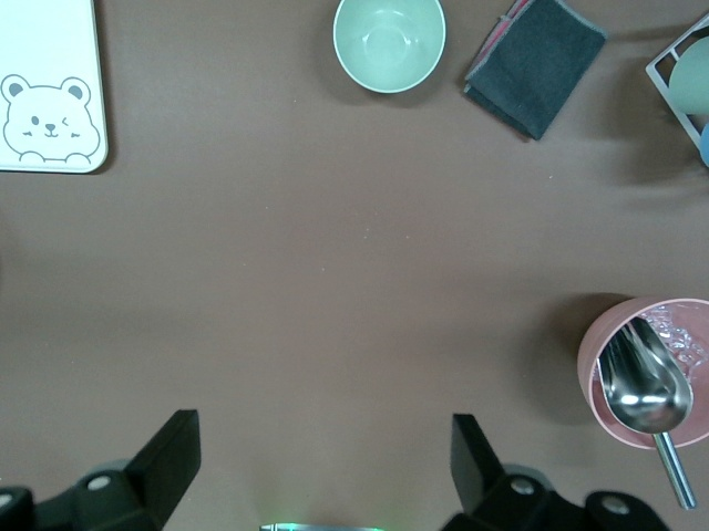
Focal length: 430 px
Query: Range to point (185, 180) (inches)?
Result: about 21.1 inches
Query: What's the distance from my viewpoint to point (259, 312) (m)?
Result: about 0.578 metres
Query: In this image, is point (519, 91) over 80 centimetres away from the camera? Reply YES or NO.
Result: NO
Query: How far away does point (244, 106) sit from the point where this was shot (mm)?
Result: about 518 millimetres
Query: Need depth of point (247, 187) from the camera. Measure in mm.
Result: about 540 millimetres
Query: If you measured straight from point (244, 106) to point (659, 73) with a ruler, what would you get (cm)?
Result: about 50.3 centimetres
